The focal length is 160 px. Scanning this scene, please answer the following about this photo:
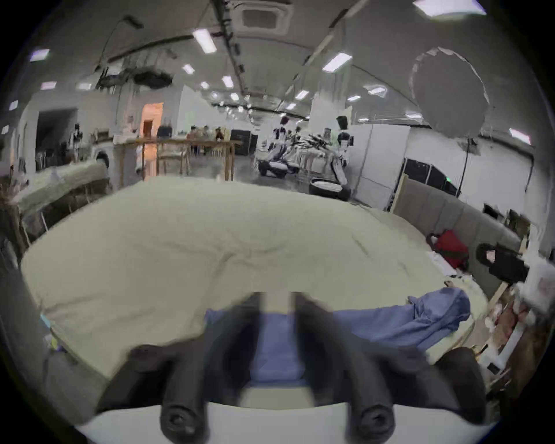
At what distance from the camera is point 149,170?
294.0cm

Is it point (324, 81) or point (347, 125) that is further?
point (324, 81)

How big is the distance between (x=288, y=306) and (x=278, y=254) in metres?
0.17

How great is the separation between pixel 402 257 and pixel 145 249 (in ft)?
2.96

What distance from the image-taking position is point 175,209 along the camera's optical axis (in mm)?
569

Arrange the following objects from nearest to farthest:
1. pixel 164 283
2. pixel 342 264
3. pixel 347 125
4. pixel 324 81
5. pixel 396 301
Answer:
1. pixel 164 283
2. pixel 396 301
3. pixel 342 264
4. pixel 347 125
5. pixel 324 81

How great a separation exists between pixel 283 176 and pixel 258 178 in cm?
62.8

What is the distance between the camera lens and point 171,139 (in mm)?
1433

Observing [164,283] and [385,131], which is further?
[385,131]

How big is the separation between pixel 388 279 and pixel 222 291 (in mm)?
470

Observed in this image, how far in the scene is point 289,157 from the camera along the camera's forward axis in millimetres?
4824

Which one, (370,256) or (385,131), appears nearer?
(370,256)

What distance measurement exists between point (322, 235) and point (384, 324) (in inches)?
15.37

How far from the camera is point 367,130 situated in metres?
2.88

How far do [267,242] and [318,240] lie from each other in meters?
0.19

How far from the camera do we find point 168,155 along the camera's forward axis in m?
2.32

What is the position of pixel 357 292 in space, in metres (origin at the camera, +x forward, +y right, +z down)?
(0.356, 0.199, 0.174)

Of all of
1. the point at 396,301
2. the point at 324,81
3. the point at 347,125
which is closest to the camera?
the point at 396,301

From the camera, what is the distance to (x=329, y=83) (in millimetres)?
4329

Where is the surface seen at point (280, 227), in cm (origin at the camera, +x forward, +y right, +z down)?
(59.6, 1.0, 1.9)

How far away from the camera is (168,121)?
477.1cm

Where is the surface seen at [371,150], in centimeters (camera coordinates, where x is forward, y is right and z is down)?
(283.7, 194.2, -149.1)

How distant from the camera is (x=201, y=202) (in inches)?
26.84
